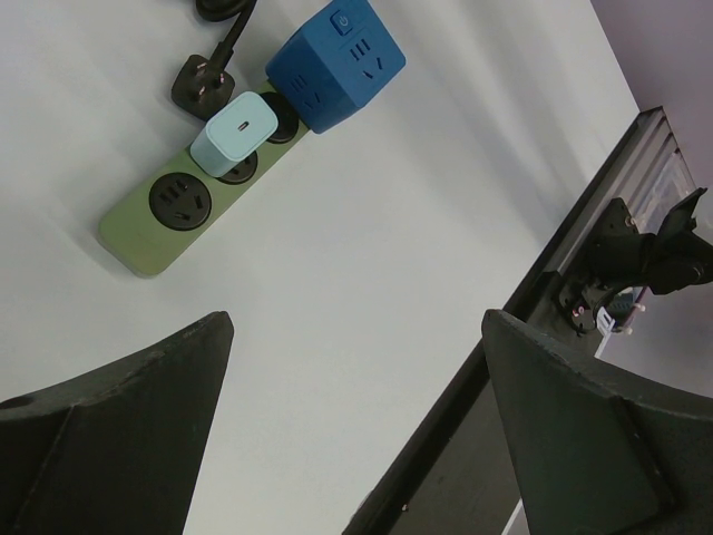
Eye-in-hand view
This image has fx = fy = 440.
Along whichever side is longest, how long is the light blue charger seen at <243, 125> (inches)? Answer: 2 inches.
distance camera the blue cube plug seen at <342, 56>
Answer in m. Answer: 0.27 metres.
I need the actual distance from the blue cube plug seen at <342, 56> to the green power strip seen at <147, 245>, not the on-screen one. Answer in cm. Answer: 17 centimetres.
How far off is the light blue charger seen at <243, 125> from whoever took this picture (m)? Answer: 0.25 metres.
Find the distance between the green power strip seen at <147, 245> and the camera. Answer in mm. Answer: 262 millimetres.
